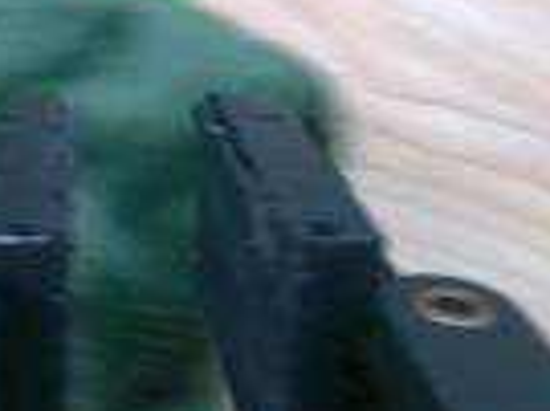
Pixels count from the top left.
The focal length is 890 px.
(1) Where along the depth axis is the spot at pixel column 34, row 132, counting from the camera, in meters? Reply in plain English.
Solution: The spot at pixel column 34, row 132 has a depth from the camera of 0.091 m.
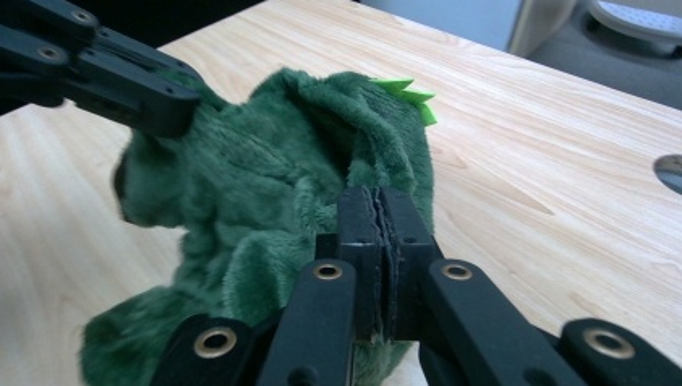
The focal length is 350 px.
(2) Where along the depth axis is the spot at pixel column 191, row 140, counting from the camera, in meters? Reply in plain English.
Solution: The spot at pixel column 191, row 140 has a depth from the camera of 0.134 m.
